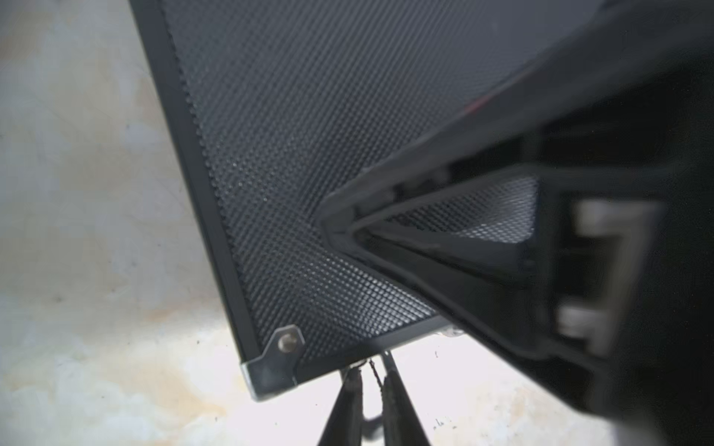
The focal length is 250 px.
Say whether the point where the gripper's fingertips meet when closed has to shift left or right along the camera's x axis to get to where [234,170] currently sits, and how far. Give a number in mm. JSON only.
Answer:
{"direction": "left", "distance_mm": 41}

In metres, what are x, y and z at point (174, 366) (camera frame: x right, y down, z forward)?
(-0.100, 0.067, 0.133)

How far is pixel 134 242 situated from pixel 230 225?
8.5cm

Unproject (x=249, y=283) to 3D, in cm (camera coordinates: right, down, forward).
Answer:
(-3.7, 1.6, 8.1)

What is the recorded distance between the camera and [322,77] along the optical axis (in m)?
0.088

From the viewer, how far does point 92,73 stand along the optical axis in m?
0.116

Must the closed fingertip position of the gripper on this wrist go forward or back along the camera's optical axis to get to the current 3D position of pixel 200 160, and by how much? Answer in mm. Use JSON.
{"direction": "back", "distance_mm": 18}

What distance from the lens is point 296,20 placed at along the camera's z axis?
86mm

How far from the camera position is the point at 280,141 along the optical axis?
3.31 inches

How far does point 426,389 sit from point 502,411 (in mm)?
69

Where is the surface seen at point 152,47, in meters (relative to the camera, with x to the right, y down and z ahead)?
(-0.062, -0.051, 0.073)

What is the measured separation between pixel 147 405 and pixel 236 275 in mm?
114

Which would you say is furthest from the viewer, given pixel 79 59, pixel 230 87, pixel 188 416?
pixel 188 416

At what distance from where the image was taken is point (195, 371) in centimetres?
13.5

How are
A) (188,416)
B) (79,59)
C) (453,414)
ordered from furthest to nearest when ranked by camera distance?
(453,414), (188,416), (79,59)

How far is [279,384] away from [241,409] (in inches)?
3.41

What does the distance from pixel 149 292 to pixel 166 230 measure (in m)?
0.031

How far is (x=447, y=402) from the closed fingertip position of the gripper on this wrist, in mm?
113

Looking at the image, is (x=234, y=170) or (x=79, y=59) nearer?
(x=234, y=170)

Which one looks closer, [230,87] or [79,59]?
[230,87]

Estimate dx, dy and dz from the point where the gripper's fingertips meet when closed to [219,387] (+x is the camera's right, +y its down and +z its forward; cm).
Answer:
(-8.0, 3.0, 4.3)

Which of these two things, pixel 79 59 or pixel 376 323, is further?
pixel 79 59

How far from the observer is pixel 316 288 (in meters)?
0.086

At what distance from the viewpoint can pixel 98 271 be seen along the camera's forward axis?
12.2 cm

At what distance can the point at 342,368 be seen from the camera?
3.51 inches

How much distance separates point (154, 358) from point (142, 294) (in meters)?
0.032

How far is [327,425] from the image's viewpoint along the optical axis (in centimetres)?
6.6
